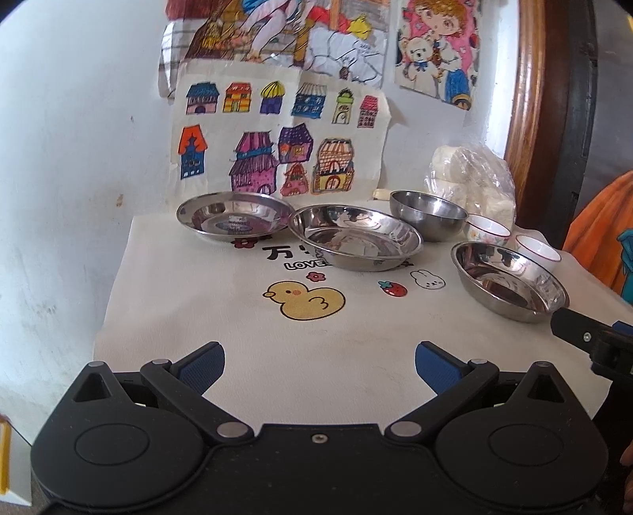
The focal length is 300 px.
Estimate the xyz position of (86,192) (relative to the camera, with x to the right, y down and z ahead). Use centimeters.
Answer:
(-34.7, -12.0, 32.7)

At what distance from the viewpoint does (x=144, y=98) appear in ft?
1.003

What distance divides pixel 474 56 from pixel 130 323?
809 mm

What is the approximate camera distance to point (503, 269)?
34.5 centimetres

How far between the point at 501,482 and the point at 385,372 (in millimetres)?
165

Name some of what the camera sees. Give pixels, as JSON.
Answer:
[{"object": "deep steel bowl", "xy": [427, 214]}, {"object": "red-rimmed white bowl", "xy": [537, 248]}, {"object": "flowered white bowl", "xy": [487, 230]}, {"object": "wall", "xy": [59, 139]}]

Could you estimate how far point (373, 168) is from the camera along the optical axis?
53.0 cm

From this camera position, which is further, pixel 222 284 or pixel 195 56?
pixel 195 56

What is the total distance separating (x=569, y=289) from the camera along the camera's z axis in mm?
339

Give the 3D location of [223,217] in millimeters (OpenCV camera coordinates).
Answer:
(-135, -78, 398)

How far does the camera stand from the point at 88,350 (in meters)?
0.443

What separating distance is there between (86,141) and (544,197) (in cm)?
102.9

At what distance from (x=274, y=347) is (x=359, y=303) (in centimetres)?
9.4

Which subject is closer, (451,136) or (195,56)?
(195,56)

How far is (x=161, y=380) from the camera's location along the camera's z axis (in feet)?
0.249

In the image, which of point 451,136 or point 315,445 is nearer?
point 315,445

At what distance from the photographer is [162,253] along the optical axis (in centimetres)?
30.3

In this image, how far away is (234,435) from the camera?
56mm
